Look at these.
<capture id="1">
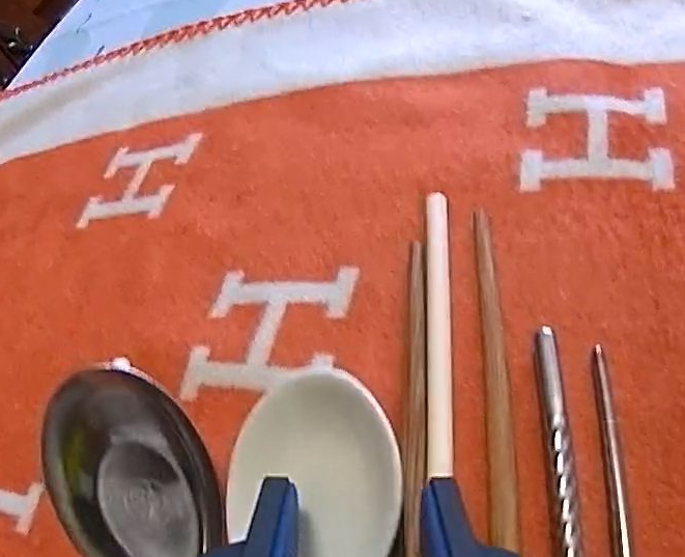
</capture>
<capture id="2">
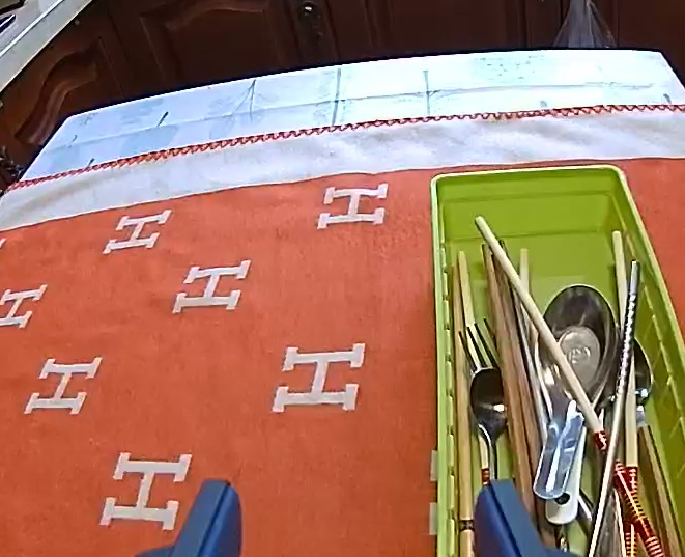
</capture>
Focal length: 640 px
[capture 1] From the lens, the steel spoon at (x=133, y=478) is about 140 mm away.
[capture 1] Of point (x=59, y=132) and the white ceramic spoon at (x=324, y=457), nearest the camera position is the white ceramic spoon at (x=324, y=457).
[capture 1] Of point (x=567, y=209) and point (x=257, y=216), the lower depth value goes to point (x=567, y=209).
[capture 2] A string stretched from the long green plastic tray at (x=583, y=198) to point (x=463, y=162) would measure 114 mm.
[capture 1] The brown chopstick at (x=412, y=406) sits 148 mm from the camera.
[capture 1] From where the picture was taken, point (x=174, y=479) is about 140 mm away.
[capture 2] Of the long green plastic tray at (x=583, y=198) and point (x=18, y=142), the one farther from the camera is point (x=18, y=142).
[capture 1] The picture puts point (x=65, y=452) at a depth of 137 mm.
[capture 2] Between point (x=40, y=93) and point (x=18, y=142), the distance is 92 mm.
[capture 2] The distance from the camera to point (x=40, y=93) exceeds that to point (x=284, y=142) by 245 mm.
